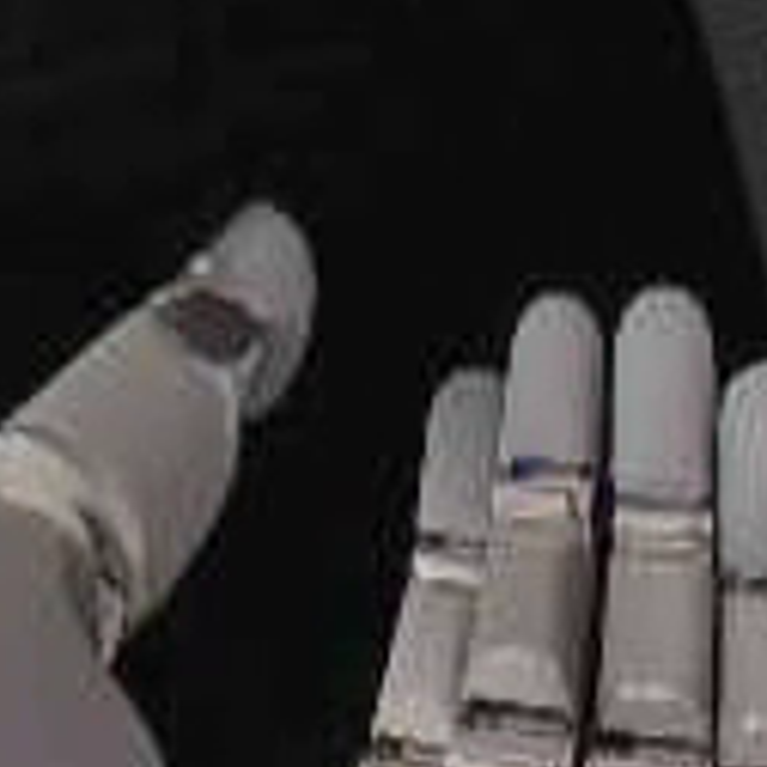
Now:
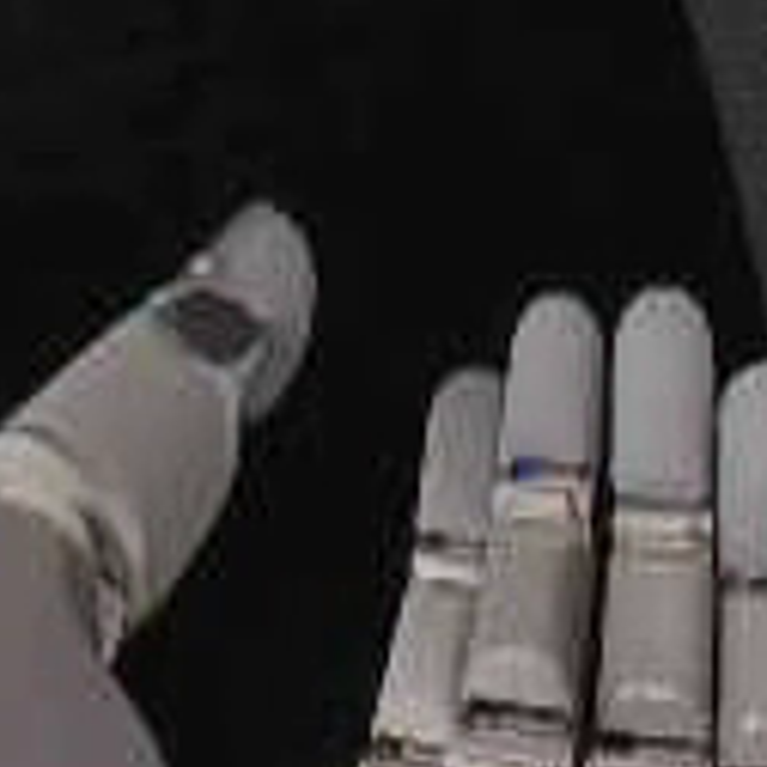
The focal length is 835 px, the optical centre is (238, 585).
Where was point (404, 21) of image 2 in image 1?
[403, 10]
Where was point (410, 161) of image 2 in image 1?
[410, 149]
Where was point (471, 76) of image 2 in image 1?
[471, 64]
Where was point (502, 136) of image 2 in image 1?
[502, 124]
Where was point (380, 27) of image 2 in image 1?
[379, 16]
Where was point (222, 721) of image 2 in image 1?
[224, 713]
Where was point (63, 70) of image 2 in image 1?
[62, 63]
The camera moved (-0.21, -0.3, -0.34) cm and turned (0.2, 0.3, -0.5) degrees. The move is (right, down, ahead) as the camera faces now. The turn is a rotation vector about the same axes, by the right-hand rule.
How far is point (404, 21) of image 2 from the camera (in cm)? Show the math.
In image 1: (403, 10)
Lens distortion: too large to triangulate
Estimated depth ≈ 78.2 cm
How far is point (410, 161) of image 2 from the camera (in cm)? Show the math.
In image 1: (410, 149)
Lens distortion: too large to triangulate
Estimated depth ≈ 73.7 cm
